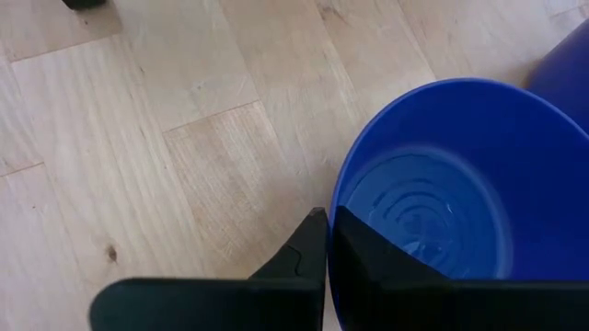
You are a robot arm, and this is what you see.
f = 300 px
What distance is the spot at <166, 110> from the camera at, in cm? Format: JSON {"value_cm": 13.7}
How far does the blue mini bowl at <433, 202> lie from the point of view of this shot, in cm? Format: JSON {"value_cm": 13.0}
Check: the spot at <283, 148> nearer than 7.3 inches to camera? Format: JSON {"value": true}
